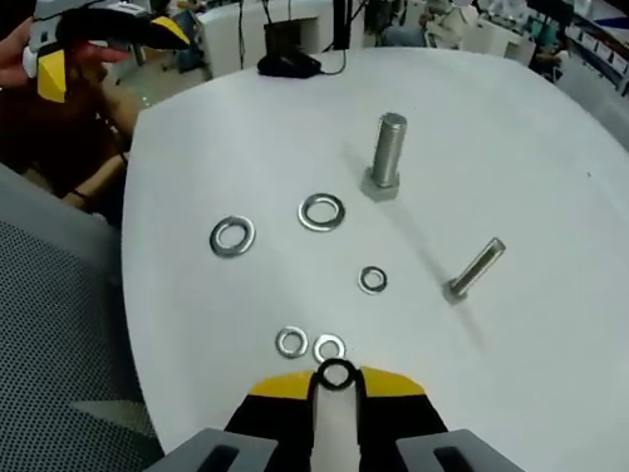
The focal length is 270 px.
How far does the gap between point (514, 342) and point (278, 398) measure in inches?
6.36

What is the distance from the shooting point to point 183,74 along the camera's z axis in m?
2.631

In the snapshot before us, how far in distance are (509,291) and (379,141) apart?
0.478 ft

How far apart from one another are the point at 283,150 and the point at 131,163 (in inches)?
8.07

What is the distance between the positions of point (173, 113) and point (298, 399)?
0.414m

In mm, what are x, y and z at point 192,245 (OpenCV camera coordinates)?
(-95, 6, 193)

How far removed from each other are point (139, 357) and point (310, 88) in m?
0.369

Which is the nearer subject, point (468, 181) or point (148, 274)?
point (148, 274)

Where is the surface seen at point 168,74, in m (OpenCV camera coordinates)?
(-2.007, -2.254, 2.768)

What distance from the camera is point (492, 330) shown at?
141mm

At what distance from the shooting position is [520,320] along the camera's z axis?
14.2 cm

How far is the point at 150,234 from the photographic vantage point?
0.670 ft

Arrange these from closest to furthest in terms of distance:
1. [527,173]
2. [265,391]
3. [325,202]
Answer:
[265,391]
[325,202]
[527,173]

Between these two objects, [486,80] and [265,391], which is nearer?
[265,391]

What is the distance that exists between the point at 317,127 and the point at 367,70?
0.681 ft

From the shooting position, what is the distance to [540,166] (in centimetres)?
24.0

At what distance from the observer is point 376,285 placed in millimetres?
167

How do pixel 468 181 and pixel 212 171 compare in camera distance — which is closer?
pixel 468 181

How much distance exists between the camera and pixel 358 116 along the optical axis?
0.934ft

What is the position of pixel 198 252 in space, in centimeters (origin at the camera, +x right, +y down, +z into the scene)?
(-8.8, 1.2, 18.9)

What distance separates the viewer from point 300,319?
157mm

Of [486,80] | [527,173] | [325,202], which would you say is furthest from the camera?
[486,80]

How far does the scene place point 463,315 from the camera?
0.149 metres
